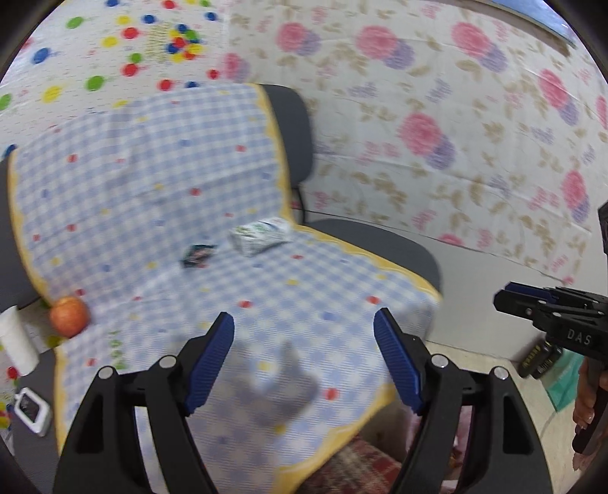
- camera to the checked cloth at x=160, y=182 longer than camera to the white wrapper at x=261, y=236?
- no
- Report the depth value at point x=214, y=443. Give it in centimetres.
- 14.6 centimetres
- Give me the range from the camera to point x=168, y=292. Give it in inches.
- 13.8 inches
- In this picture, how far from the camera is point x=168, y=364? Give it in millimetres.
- 66 millimetres
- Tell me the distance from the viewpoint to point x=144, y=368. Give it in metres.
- 0.205 metres
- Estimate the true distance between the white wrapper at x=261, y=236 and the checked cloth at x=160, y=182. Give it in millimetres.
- 220 millimetres
